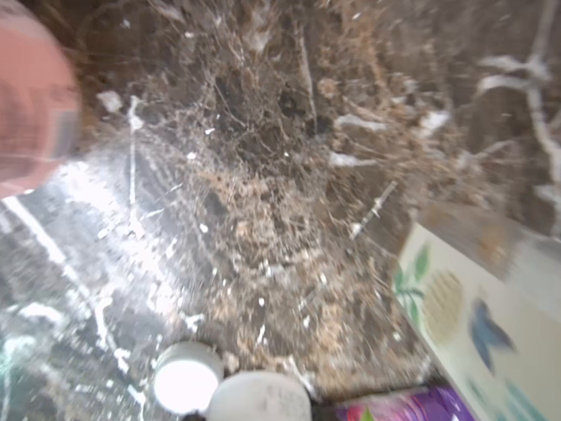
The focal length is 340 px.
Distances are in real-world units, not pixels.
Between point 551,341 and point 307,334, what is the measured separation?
0.123 metres

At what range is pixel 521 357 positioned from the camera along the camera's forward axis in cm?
10.3

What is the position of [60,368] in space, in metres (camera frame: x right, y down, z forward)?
(-0.131, 0.088, 0.189)

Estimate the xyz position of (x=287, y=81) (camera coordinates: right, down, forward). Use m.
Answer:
(0.003, -0.053, 0.157)

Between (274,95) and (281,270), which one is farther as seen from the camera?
(281,270)

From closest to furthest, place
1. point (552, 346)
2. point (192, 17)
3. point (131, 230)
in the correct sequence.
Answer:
point (552, 346), point (192, 17), point (131, 230)

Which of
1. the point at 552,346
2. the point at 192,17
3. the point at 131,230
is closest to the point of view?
the point at 552,346

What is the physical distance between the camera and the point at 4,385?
189 millimetres

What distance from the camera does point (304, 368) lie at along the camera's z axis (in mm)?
208

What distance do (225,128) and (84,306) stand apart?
0.393 ft

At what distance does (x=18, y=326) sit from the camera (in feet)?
0.585

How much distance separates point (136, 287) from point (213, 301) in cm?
4.2

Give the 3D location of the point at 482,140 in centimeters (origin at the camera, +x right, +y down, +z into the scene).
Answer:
(9.8, -3.1, 17.6)

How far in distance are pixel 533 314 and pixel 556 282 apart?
1.3 centimetres

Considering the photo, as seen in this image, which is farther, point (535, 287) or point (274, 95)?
point (274, 95)

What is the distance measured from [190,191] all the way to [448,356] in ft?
0.426

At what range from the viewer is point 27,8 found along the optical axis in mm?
137

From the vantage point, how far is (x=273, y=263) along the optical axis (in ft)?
0.602

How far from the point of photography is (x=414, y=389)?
0.712 feet

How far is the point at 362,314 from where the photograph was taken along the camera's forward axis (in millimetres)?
200

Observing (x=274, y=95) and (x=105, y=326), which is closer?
(x=274, y=95)

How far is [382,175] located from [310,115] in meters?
0.046

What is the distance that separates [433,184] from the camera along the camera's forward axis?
0.590 feet
